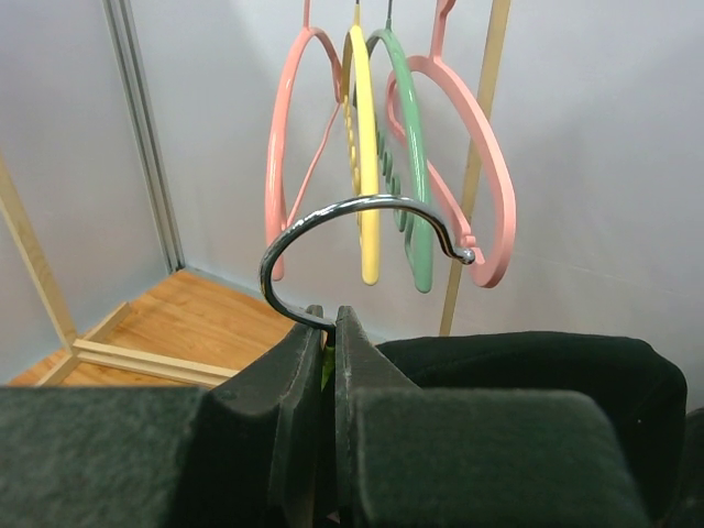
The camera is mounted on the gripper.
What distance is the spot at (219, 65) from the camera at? 0.699m.
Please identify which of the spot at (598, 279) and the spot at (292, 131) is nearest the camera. The spot at (598, 279).
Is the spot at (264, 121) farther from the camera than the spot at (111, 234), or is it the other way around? The spot at (111, 234).
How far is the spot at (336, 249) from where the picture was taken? 0.766m.
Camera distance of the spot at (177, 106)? 0.783m.
